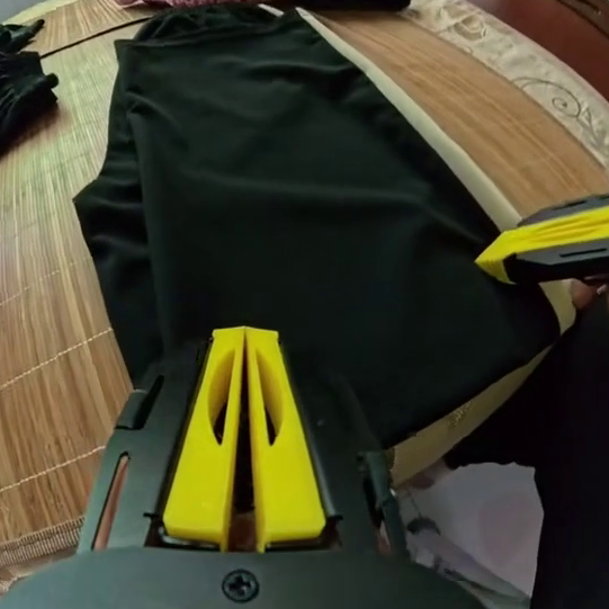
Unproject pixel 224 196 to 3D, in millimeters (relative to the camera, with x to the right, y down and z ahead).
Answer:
(-57, -81, 226)

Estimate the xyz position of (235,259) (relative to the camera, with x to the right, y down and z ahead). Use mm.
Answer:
(-44, -30, 205)

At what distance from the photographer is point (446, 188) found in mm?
251

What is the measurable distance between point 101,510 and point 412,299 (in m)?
0.203

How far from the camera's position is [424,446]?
8.11 inches

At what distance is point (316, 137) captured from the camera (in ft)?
0.879

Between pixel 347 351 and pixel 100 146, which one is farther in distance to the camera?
pixel 100 146

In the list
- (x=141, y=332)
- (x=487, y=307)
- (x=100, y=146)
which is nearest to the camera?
(x=141, y=332)

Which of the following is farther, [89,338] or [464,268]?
[464,268]

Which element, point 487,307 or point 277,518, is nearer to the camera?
point 277,518

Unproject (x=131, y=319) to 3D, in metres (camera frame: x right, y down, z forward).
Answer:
(-0.105, 0.007, 0.175)

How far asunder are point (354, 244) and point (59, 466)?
24.4cm

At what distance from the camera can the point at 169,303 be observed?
0.579ft

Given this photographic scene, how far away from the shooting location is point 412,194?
0.249 m

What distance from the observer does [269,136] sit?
0.859 ft

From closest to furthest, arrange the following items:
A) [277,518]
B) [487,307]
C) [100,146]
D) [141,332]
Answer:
[277,518], [141,332], [487,307], [100,146]

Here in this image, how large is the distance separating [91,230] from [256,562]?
238mm

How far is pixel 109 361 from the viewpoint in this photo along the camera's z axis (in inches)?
6.83

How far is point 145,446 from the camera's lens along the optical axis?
6.7cm

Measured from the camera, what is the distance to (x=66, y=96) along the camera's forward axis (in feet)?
1.029

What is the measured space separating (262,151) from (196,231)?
100 millimetres

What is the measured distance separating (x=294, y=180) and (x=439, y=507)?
33.14 inches

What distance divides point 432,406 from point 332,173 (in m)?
0.186
